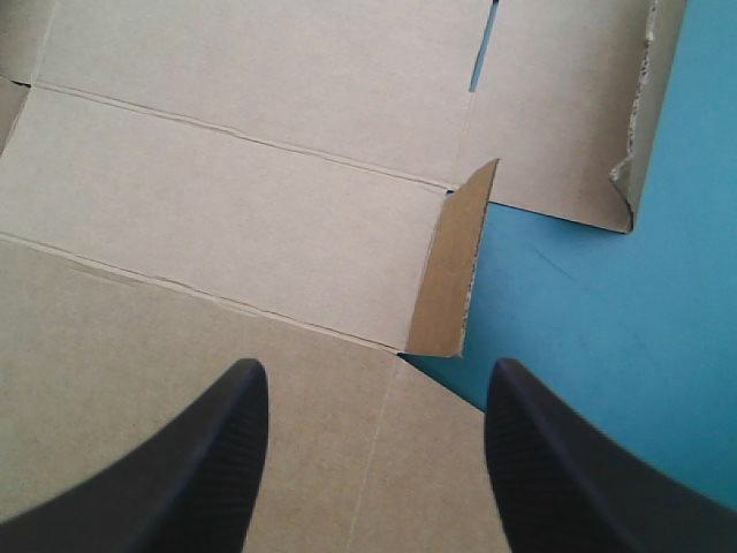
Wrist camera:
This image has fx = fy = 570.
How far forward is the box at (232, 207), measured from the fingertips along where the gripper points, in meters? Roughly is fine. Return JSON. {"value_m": 0.23}
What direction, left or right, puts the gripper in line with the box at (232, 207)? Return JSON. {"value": "left"}
